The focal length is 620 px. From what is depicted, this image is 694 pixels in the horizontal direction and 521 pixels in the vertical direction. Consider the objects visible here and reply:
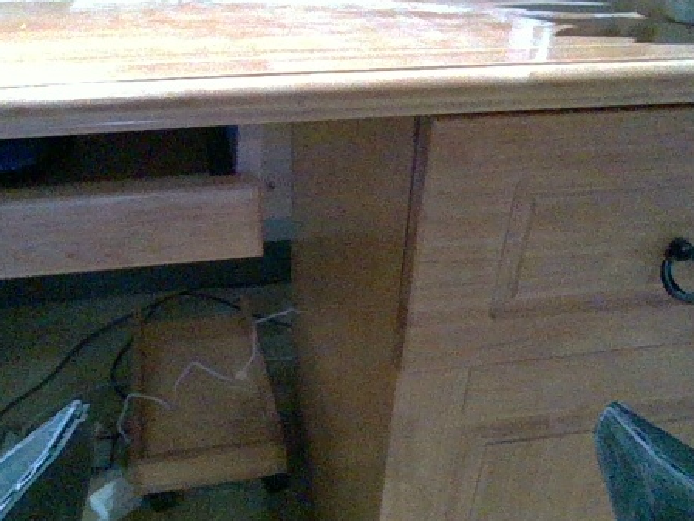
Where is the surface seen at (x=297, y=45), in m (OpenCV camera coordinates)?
(-0.032, -0.137, 0.399)

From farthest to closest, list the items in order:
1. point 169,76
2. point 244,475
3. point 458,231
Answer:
point 244,475, point 458,231, point 169,76

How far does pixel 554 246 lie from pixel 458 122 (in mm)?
120

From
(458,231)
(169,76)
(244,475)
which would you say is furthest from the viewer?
(244,475)

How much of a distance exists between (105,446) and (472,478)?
2.576 ft

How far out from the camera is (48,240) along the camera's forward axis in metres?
0.325

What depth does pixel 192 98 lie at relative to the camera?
309mm

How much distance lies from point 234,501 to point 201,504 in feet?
0.174

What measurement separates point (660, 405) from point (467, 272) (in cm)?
25.0

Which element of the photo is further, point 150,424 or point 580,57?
point 150,424

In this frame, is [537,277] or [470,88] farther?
[537,277]

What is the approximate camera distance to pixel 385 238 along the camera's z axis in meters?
0.457

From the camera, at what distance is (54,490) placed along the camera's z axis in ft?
0.264

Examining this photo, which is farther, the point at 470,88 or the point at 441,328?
the point at 441,328

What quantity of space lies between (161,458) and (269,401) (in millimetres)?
215

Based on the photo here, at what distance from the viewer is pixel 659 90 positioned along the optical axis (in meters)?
0.370

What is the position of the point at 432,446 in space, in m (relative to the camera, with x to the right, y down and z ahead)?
(0.070, 0.154, 0.511)

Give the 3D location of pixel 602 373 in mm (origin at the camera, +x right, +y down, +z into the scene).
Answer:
(200, 90, 501)

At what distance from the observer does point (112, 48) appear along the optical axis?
39.1 centimetres

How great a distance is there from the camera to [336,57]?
36.1 cm

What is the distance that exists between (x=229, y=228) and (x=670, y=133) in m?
0.272

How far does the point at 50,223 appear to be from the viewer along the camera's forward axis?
32.1 centimetres

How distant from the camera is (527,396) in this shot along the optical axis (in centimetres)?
49.8
